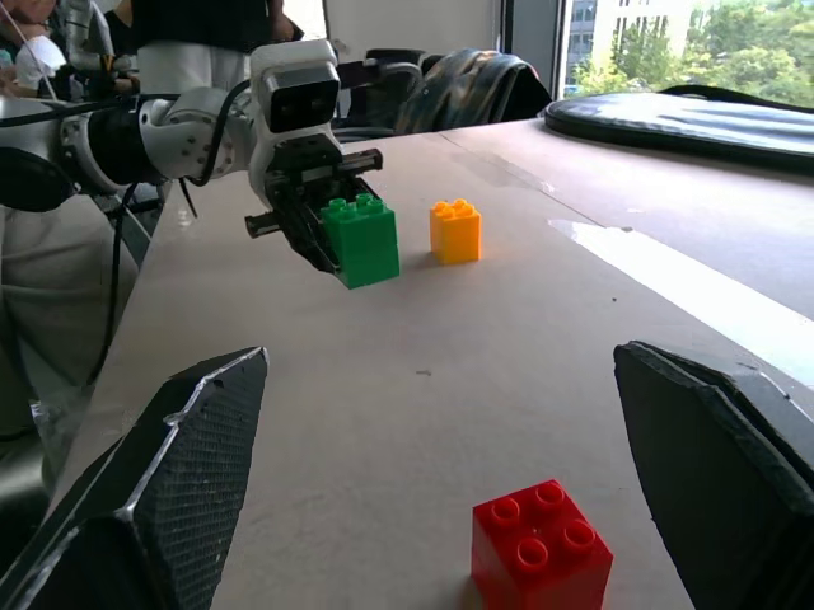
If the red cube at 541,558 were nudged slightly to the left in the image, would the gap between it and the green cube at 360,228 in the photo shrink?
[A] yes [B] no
[A]
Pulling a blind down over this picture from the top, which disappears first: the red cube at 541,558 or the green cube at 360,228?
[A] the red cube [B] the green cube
[B]
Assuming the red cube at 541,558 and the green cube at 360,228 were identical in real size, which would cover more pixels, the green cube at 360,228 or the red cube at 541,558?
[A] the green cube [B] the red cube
[B]
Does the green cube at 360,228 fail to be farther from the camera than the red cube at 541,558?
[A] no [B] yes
[A]
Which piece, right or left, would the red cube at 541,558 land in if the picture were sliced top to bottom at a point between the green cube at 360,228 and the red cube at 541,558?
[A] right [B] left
[A]
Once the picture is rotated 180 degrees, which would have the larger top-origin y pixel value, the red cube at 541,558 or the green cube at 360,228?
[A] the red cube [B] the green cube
[B]
